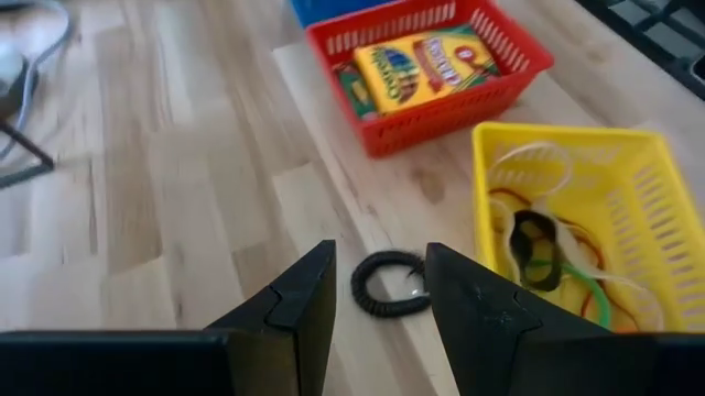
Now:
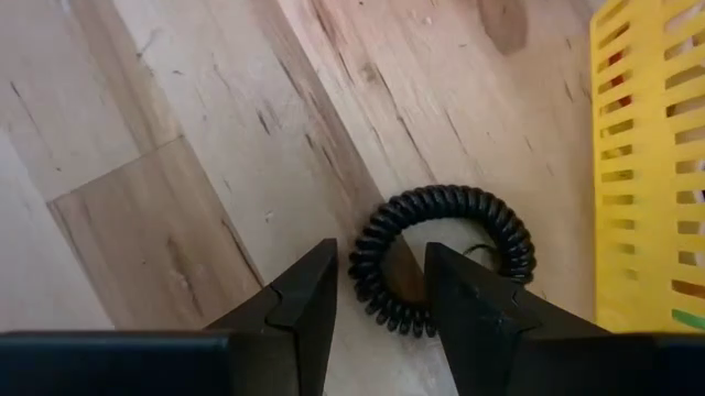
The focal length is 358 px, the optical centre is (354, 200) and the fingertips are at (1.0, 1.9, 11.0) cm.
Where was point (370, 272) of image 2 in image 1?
[358, 286]
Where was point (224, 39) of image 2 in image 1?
[310, 197]
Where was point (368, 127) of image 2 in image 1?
[369, 232]
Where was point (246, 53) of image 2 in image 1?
[319, 202]
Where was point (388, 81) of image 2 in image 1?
[378, 213]
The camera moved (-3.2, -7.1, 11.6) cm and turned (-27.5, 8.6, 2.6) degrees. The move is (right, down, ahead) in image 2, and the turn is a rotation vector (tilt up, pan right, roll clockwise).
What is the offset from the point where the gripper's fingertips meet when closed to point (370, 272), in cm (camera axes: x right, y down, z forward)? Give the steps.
Same point in image 1: (358, 286)
Lens distortion: small
With the camera's turn undone = (358, 286) rotated by (27.5, -8.6, -2.6) degrees = (303, 111)
Shift in y = 111 - 272 = -161 px
Pixels from centre = 111 - 200 = -89 px
Depth = (focal length * move down - pixels from centre * move ahead) / shift = (358 * (-7.1) - (-89) * 11.6) / (-161) = (-2541.8 - (-1032.4)) / (-161) = -1509.4 / (-161) = 9.4 cm
Right of the camera = (x - centre x) * depth / focal length = (370 - 354) * 9.4 / 358 = 0.4 cm
Down from the camera = (y - centre y) * depth / focal length = (272 - 200) * 9.4 / 358 = 1.9 cm
Offset = (right, down, depth) - fingertips = (0.4, 1.9, 9.4) - (1.0, 1.9, 11.0) = (-0.6, 0.0, -1.6) cm
Between the fingers? yes
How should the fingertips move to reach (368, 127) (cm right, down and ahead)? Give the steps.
Same point in image 1: (369, 232)
Lens distortion: small
With the camera's turn undone = (369, 232) rotated by (27.5, -8.6, -2.6) degrees = (310, 52)
Shift in y = 52 - 127 = -75 px
Pixels from centre = 52 - 200 = -148 px
Depth = (focal length * move down - pixels from centre * move ahead) / shift = (358 * (-7.1) - (-148) * 11.6) / (-75) = (-2541.8 - (-1716.8)) / (-75) = -825 / (-75) = 11.0 cm
Right of the camera = (x - centre x) * depth / focal length = (368 - 354) * 11.0 / 358 = 0.4 cm
Down from the camera = (y - centre y) * depth / focal length = (127 - 200) * 11.0 / 358 = -2.2 cm
Offset = (right, down, depth) - fingertips = (0.4, -2.2, 11.0) - (1.0, 1.9, 11.0) = (-0.6, -4.1, 0.0) cm
Between the fingers? no
